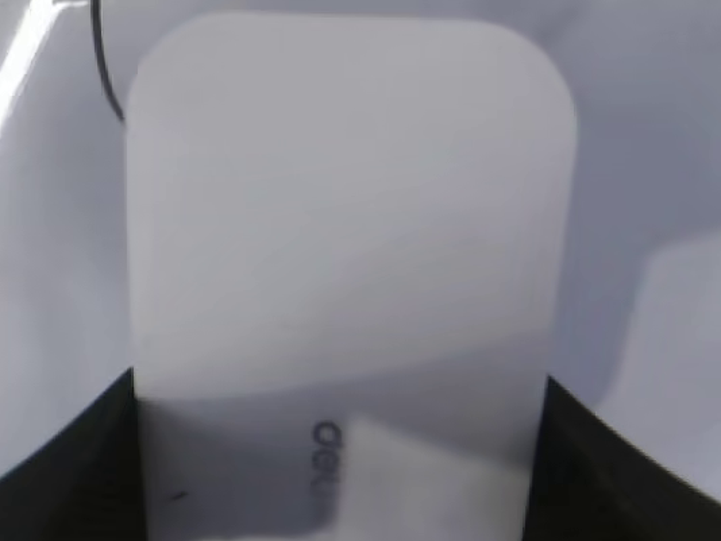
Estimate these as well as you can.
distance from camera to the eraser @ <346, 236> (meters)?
Roughly 0.094 meters.
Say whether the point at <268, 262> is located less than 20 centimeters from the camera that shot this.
Yes.
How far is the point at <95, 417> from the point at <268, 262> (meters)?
Roughly 0.033 meters.
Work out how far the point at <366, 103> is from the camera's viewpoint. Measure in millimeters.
Roughly 90 millimeters.
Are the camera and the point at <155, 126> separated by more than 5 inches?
No.
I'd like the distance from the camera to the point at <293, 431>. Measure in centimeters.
Roughly 10.1 centimeters.
